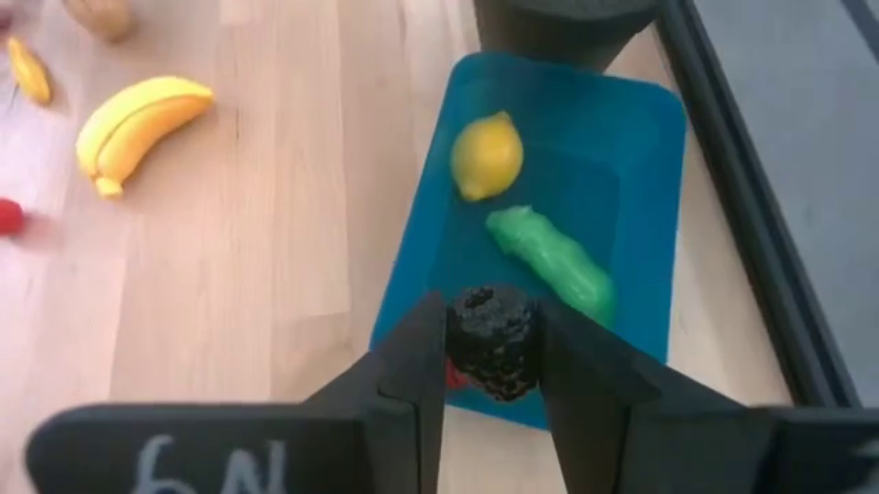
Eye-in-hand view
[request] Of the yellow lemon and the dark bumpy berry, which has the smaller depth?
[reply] dark bumpy berry
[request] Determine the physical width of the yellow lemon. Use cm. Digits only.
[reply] 4.5
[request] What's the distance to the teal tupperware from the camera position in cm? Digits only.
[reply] 29.0
